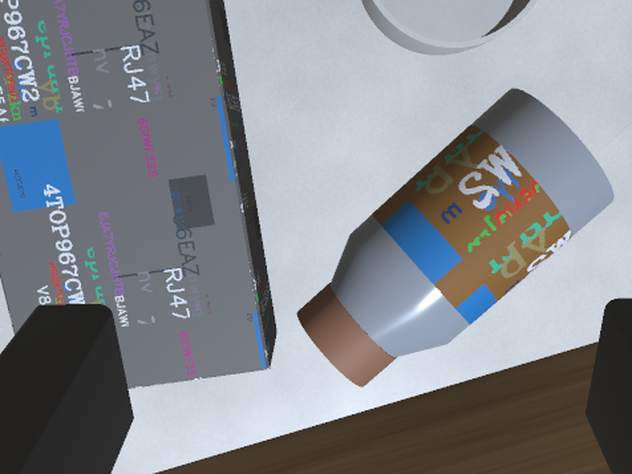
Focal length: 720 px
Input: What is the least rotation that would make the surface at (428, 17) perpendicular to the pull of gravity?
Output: 0°
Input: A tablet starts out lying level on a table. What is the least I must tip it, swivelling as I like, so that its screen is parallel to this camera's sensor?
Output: 8°
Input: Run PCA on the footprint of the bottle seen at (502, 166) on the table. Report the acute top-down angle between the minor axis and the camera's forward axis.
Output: 43°
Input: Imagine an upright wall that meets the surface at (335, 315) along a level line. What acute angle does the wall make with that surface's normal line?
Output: 38°
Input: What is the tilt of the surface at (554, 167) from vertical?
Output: 85°
